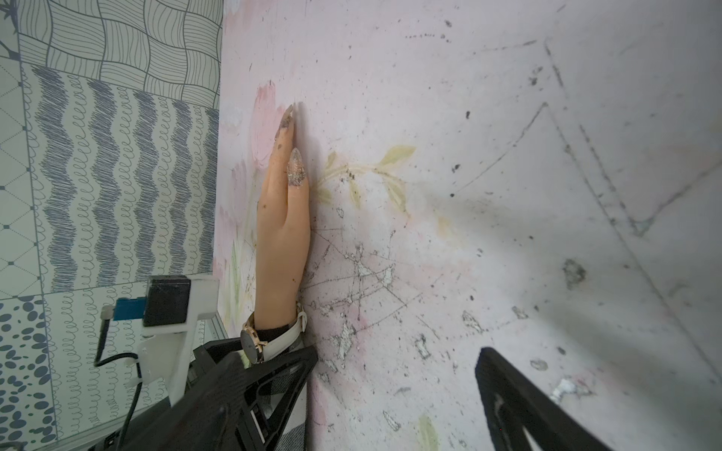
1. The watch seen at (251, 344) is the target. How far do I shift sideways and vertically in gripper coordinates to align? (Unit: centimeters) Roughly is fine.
9 centimeters left; 10 centimeters down
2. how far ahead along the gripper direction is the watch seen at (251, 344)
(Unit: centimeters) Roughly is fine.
9 centimeters
